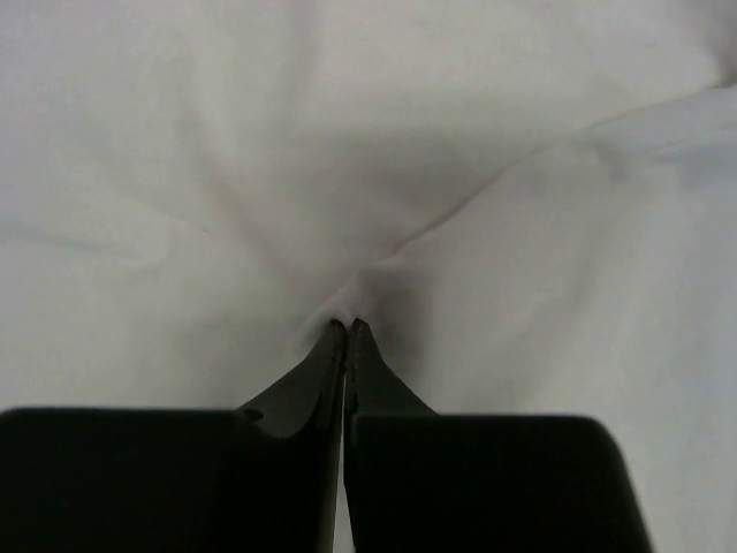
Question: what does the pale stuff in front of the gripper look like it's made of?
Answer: It looks like thin, soft fabric.

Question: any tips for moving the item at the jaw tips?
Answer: Lift slowly, keep the pinch closed

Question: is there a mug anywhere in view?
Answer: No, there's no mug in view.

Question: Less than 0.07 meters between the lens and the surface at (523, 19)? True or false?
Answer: False.

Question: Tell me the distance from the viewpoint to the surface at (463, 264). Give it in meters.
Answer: It's roughly 0.147 meters from the lens.

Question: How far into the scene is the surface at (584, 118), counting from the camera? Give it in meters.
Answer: About 0.136 meters from the camera.

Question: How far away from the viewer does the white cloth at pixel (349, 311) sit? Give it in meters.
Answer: I'd say 0.150 meters.

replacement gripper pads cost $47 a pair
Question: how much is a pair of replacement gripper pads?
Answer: A pair costs $47.

